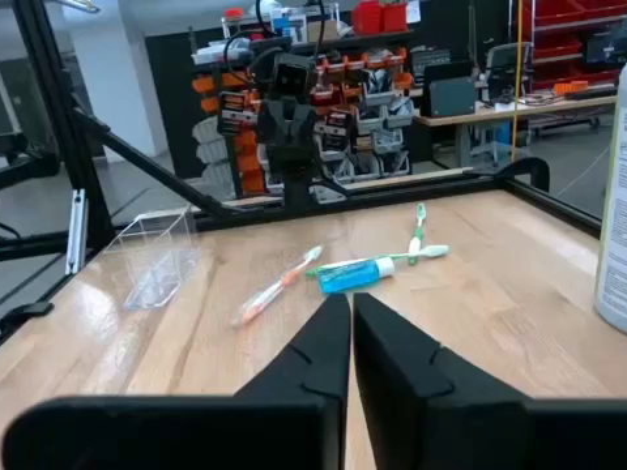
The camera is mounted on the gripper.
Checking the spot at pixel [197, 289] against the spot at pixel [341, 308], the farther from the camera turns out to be the spot at pixel [197, 289].
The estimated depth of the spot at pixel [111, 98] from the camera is 190 in.
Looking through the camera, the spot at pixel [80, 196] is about 28 in away.
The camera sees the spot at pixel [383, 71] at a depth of 87 in.
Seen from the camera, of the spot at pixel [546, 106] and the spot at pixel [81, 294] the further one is the spot at pixel [546, 106].
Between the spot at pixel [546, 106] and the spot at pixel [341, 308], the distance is 100 in.
